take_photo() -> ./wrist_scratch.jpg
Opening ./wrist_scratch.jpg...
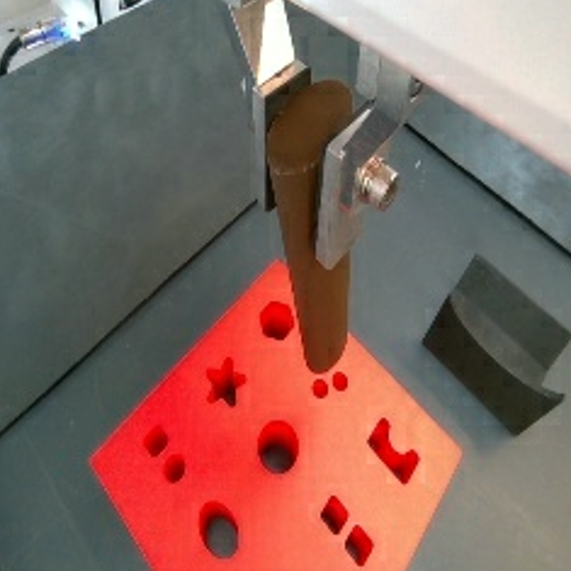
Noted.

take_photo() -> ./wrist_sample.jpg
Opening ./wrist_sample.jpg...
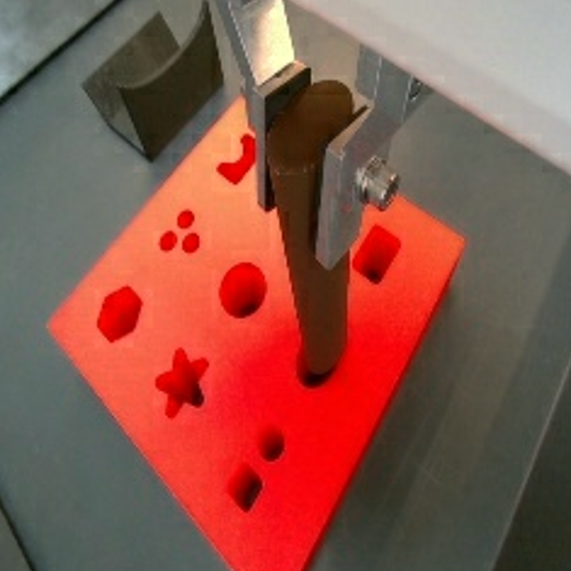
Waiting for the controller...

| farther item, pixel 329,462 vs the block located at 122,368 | block located at 122,368 |
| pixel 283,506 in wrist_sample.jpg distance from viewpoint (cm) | 22.3 |
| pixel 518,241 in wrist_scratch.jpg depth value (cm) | 51.4 |
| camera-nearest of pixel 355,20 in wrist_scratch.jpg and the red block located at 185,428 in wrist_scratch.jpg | pixel 355,20 in wrist_scratch.jpg |
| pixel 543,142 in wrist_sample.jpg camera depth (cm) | 6.1 |
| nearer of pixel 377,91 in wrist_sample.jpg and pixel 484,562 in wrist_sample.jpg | pixel 377,91 in wrist_sample.jpg |
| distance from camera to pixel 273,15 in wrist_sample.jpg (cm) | 11.9 |
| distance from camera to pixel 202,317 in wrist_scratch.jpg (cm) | 43.4 |
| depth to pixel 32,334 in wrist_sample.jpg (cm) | 34.4 |
